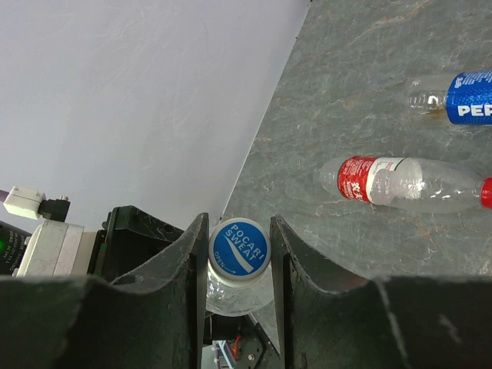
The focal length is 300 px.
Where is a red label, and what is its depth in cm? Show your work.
Position in the image: (352, 174)
Edges: (352, 198), (359, 157)
Span in pixels = √((359 − 352)² + (198 − 157)²) = 42 px
Actual span ≈ 5.8 cm
Distance from the camera = focal length × actual span / span in pixels = 300 × 5.8 / 42 = 41.4 cm
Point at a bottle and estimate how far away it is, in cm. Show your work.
Position in the image: (412, 184)
Edges: (404, 208), (407, 157)
Span in pixels = √((407 − 404)² + (208 − 157)²) = 51 px
Actual span ≈ 6.0 cm
Distance from the camera = focal length × actual span / span in pixels = 300 × 6.0 / 51 = 35.3 cm
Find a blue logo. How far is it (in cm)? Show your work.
Position in the image: (240, 244)
Edges: (213, 249), (267, 249)
Span in pixels = 267 − 213 = 54 px
Actual span ≈ 2.4 cm
Distance from the camera = focal length × actual span / span in pixels = 300 × 2.4 / 54 = 13.3 cm
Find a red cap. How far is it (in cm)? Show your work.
Position in the image: (486, 195)
Edges: (486, 178), (486, 207)
Span in pixels = 207 − 178 = 29 px
Actual span ≈ 2.8 cm
Distance from the camera = focal length × actual span / span in pixels = 300 × 2.8 / 29 = 29.0 cm
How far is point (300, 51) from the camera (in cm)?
68.7
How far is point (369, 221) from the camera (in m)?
0.43
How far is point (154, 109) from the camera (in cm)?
70.8
